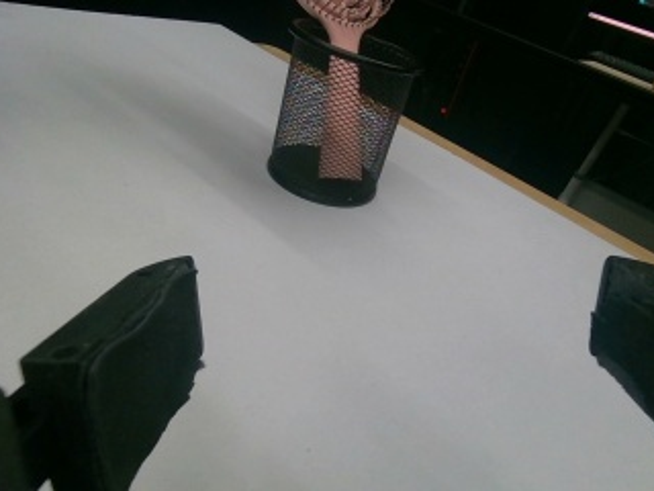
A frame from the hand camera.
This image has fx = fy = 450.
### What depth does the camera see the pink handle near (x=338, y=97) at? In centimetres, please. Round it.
27 centimetres

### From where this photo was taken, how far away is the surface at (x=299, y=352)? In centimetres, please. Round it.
20 centimetres

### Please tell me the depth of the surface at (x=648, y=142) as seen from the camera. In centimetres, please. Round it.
141 centimetres

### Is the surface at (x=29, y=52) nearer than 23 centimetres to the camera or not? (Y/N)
N

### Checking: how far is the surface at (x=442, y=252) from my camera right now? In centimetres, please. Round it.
30 centimetres

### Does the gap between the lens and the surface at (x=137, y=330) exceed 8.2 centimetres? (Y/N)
N

